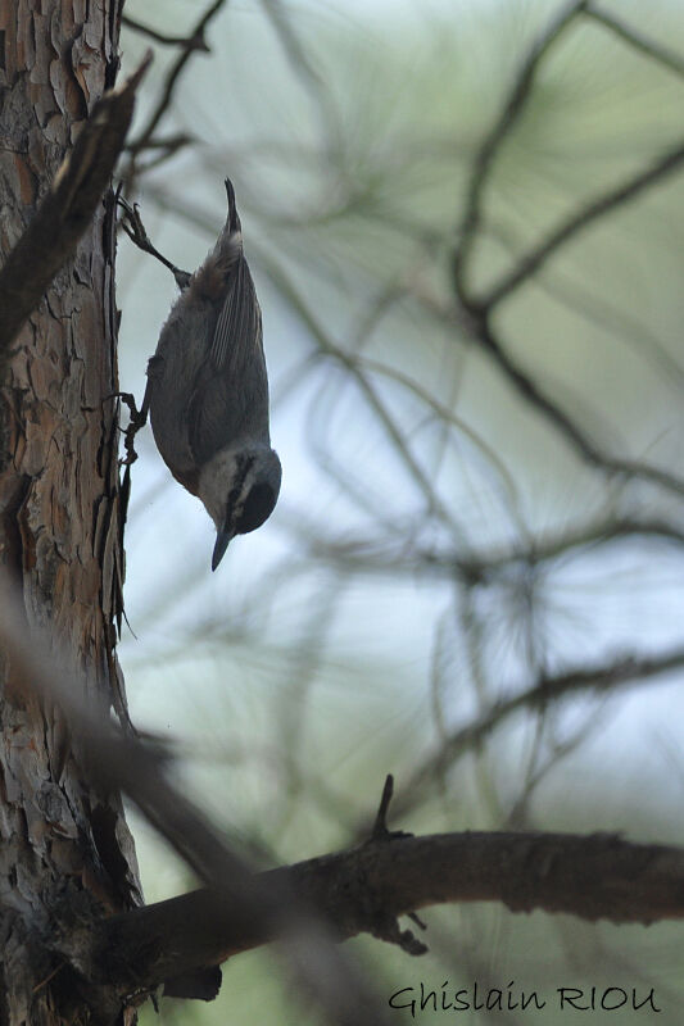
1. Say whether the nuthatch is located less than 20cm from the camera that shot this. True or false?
False.
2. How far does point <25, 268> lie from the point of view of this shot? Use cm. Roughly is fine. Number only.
30
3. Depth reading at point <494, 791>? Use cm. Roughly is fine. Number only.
39
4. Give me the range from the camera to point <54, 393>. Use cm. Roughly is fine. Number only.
37
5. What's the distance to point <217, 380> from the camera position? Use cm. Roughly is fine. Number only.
49
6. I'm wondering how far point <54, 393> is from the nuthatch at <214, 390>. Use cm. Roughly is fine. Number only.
13
